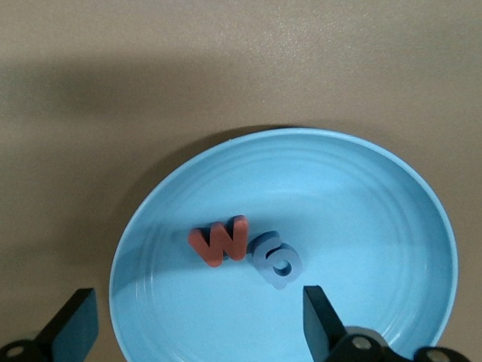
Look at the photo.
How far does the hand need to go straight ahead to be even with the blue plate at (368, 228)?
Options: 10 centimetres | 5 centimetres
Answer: 5 centimetres
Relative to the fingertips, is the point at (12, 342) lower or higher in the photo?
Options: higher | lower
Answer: lower
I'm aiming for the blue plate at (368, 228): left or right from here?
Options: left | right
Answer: right
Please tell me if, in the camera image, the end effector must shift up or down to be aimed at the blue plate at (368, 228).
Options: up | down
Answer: up
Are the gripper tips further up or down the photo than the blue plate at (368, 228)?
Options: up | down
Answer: down
